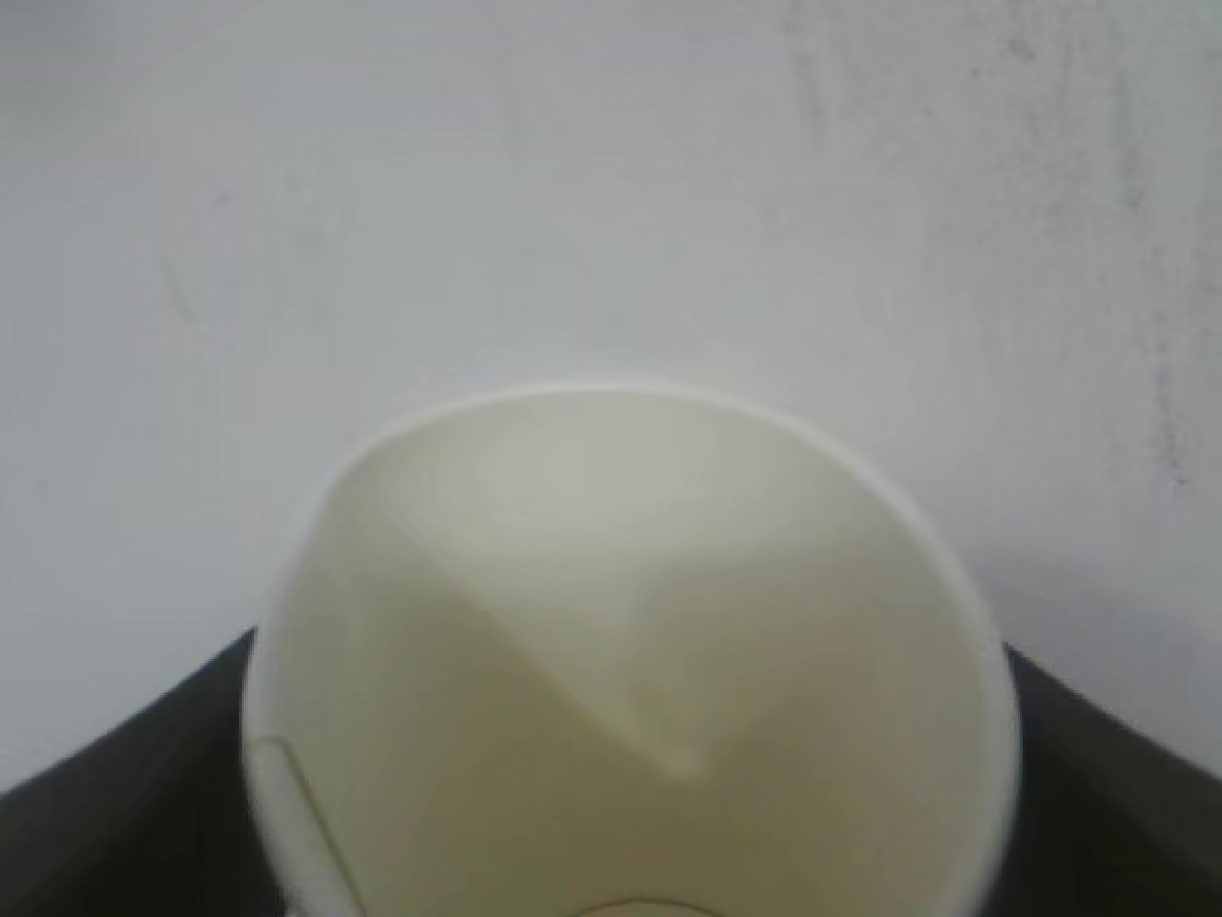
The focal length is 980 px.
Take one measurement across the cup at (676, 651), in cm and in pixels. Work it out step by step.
Physical size ≈ 7.7 cm
Edge pixels: (254, 651), (1001, 651)
Apparent size = 1001 − 254 = 747 px
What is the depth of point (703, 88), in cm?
14.1
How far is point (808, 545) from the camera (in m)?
0.123
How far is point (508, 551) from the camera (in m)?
0.129
